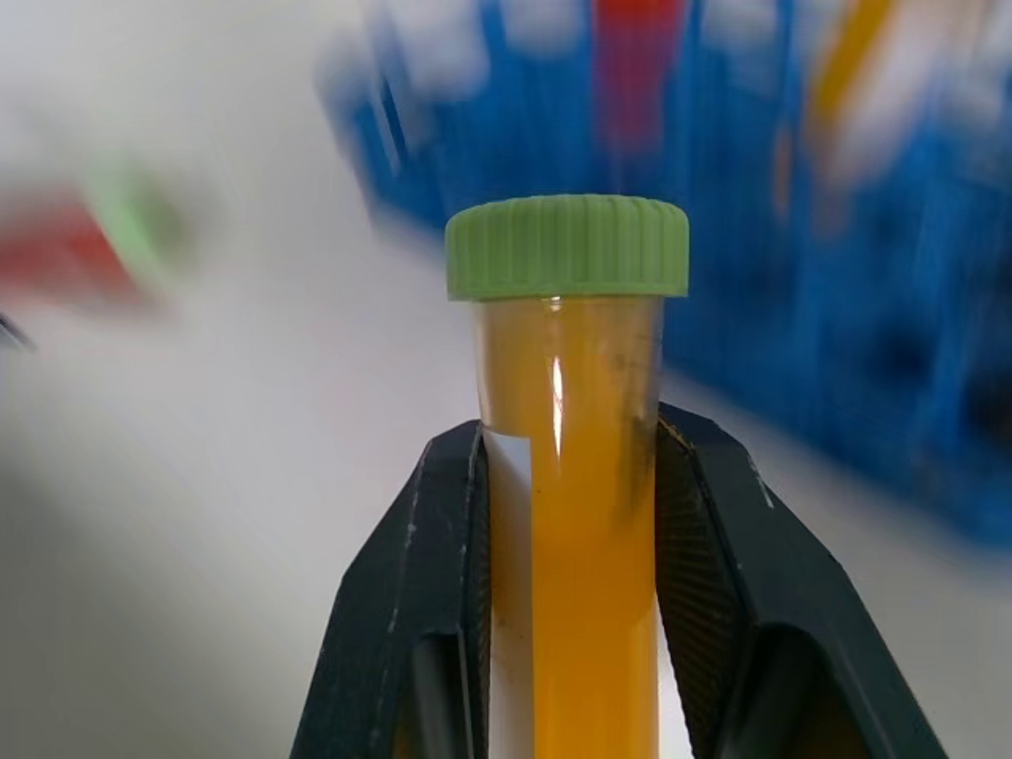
Could you tell me the width of the green cap (inches)?
The green cap: about 0.5 in.
What does the green cap measure lengthwise (inches)?
Probably 1.2 in.
Depth of the yellow test tube from the viewer (inches)?
3.1 in, roughly.
